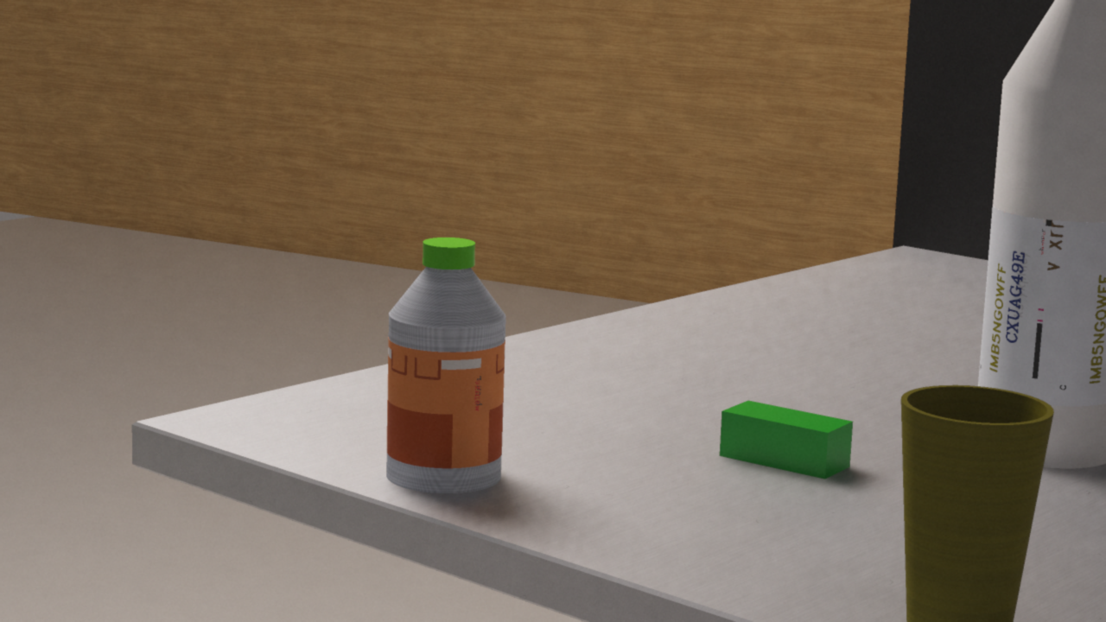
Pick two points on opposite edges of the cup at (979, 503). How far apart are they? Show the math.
Actual size ≈ 6.1 cm
Opposite edges: (904, 503), (1035, 503)
Size in pixels = 1035 - 904 = 131 px
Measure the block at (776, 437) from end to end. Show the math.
Actual size ≈ 8.1 cm
Opposite edges: (720, 426), (850, 452)
Size in pixels = √((850 - 720)² + (452 - 426)²) = 133 px
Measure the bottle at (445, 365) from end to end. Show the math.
Actual size ≈ 14.6 cm
Opposite edges: (444, 493), (448, 238)
Size in pixels = √((448 - 444)² + (493 - 238)²) = 255 px
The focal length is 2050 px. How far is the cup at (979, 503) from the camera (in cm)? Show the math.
Depth = focal length × actual size / size in pixels = 2050 × 6.1 / 131 = 95.5 cm
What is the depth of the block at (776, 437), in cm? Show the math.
Depth = focal length × actual size / size in pixels = 2050 × 8.1 / 133 = 124.8 cm
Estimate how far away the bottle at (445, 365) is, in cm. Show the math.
Depth = focal length × actual size / size in pixels = 2050 × 14.6 / 255 = 117.4 cm
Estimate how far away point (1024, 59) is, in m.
1.25
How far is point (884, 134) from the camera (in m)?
5.00
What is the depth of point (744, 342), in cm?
157.1
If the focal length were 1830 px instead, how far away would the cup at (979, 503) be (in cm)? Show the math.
Depth = focal length × actual size / size in pixels = 1830 × 6.1 / 131 = 85.2 cm
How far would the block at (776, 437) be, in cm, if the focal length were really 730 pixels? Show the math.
Depth = focal length × actual size / size in pixels = 730 × 8.1 / 133 = 44.5 cm
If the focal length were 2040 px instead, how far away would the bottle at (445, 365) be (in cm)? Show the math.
Depth = focal length × actual size / size in pixels = 2040 × 14.6 / 255 = 116.8 cm
